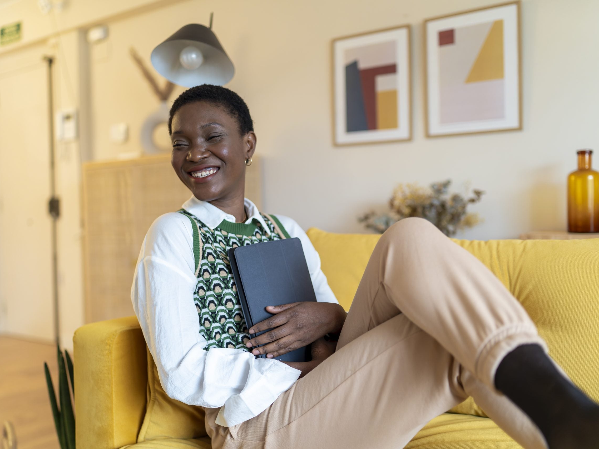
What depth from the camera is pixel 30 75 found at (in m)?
3.90

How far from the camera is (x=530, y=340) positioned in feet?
2.31

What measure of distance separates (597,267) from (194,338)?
1.05 metres

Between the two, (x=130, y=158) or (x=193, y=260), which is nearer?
(x=193, y=260)

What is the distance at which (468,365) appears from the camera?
76cm

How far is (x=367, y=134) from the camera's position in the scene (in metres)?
2.49

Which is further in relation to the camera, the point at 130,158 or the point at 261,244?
the point at 130,158

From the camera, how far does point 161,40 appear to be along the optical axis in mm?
3193

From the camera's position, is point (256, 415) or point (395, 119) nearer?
point (256, 415)

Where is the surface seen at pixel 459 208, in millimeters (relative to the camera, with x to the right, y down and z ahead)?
(711, -71, 2166)

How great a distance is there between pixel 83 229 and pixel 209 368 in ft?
9.85

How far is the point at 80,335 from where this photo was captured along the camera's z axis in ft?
4.09

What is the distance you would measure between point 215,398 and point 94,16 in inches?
129

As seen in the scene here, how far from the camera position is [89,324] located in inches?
51.6

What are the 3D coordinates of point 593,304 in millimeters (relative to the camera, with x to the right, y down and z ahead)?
(756, 205, 1256)

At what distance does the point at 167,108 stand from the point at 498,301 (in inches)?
108

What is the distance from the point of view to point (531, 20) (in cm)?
211

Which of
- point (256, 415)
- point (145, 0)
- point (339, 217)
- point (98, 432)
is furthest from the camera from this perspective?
point (145, 0)

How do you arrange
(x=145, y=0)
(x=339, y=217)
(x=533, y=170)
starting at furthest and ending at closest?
(x=145, y=0) > (x=339, y=217) > (x=533, y=170)

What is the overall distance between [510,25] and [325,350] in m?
1.72

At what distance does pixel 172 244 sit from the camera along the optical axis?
111cm

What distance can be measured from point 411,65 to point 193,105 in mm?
1447

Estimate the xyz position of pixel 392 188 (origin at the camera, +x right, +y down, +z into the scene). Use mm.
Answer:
(464, -181, 2443)
